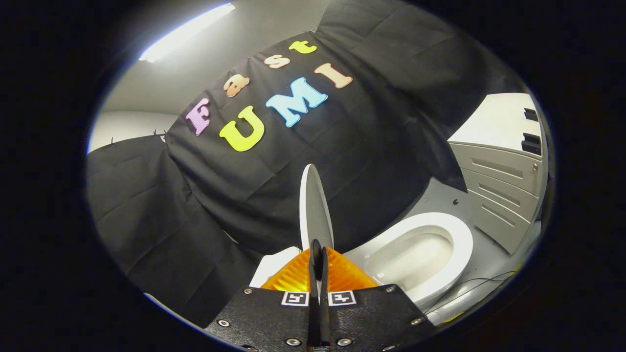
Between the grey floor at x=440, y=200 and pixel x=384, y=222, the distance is 50.6 centimeters.
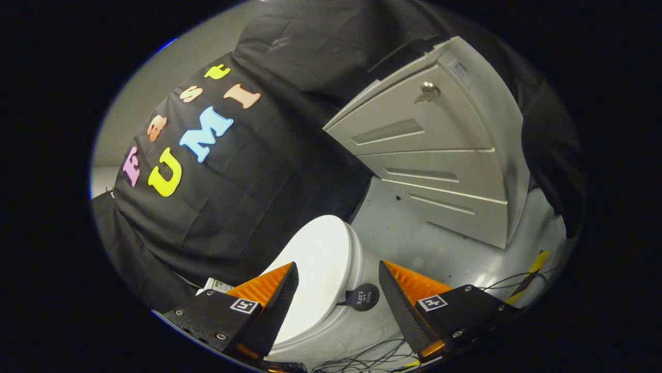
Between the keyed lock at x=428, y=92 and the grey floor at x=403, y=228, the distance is 77.8 centimeters.
